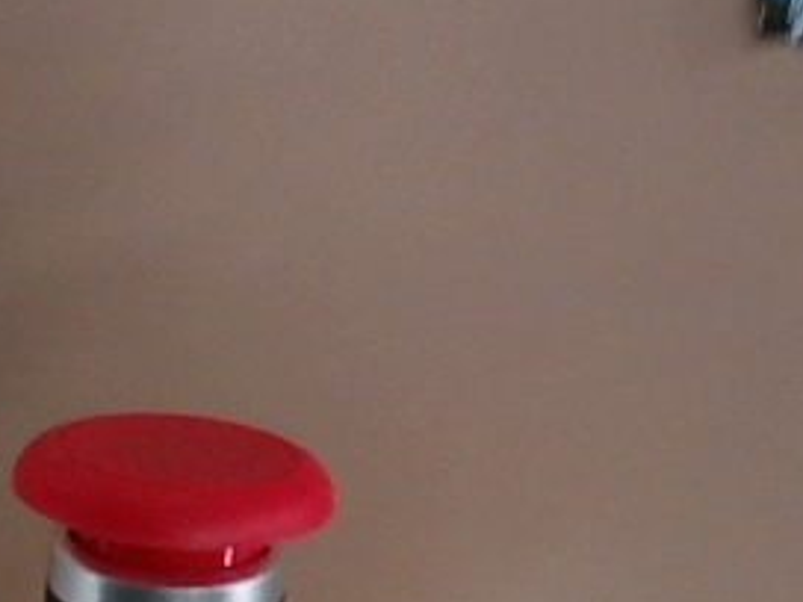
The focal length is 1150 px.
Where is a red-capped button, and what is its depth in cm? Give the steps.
Location: (166, 500)
Edge pixels: (22, 500), (332, 500)
Size in the image = 332 - 22 = 310 px
Actual size: about 3.6 cm
Depth = focal length * actual size / size in the image = 1150 * 3.6 / 310 = 13.4 cm
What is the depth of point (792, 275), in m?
0.52
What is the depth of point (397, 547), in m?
0.55
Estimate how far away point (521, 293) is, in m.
0.51
